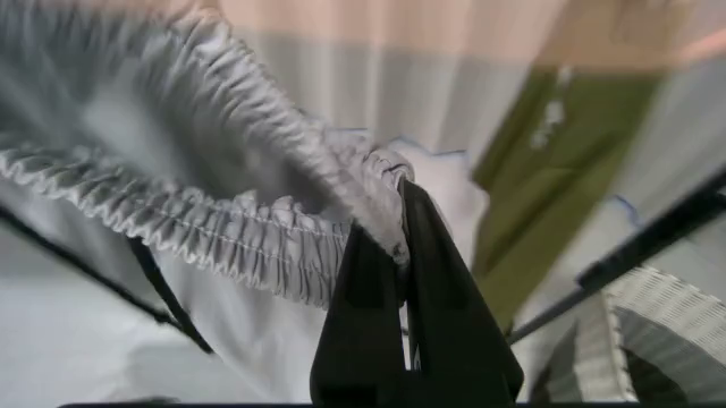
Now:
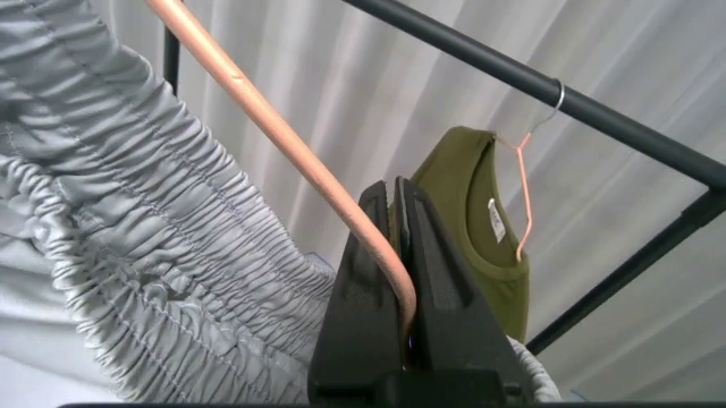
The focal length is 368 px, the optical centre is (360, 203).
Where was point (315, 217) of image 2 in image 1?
[394, 96]
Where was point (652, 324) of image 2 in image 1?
out of view
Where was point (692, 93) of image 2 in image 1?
out of view
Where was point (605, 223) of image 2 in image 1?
out of view
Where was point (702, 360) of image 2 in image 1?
out of view
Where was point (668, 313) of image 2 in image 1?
out of view
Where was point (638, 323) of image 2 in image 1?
out of view
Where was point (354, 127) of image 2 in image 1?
out of view
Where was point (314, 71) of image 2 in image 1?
out of view
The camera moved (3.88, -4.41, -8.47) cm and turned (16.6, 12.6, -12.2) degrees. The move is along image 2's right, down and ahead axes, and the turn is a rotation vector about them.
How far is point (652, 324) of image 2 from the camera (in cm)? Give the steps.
Match in image 1: out of view, so can't triangulate
Depth by eye: about 112.5 cm
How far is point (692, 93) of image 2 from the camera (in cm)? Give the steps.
Match in image 1: out of view, so can't triangulate
Depth by eye: about 77.9 cm
